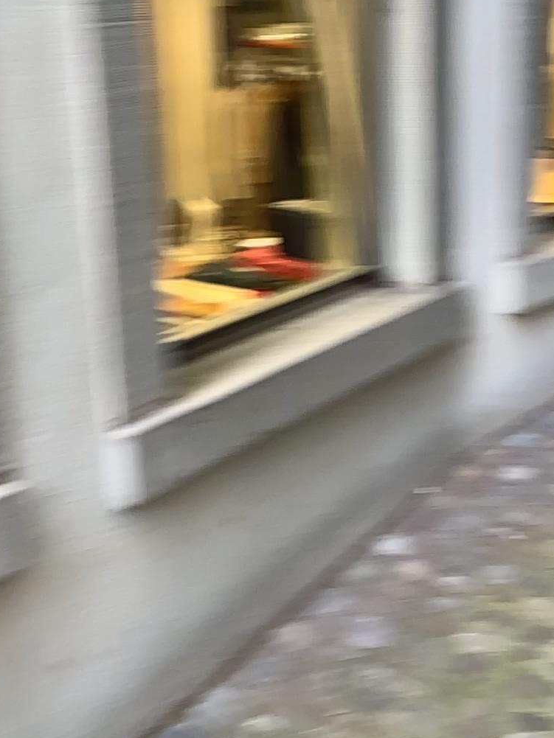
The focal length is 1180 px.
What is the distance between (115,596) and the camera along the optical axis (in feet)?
7.25

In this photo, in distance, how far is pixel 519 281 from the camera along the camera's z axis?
3.32m

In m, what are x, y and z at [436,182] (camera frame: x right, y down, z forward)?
(0.41, -0.48, 2.99)

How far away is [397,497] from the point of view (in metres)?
2.96

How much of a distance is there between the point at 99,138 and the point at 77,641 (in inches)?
34.4

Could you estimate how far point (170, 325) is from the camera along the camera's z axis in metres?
2.52

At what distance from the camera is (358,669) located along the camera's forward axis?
2362 mm

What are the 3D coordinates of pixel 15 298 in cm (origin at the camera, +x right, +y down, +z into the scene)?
(-41, -11, 189)

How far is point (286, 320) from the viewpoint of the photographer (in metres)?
2.67

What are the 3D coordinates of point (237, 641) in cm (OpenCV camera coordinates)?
(-8, 55, 248)

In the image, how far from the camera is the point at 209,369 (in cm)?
237

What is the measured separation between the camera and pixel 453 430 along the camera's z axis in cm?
320

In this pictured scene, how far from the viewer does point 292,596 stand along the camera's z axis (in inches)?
102

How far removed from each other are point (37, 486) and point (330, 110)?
122cm
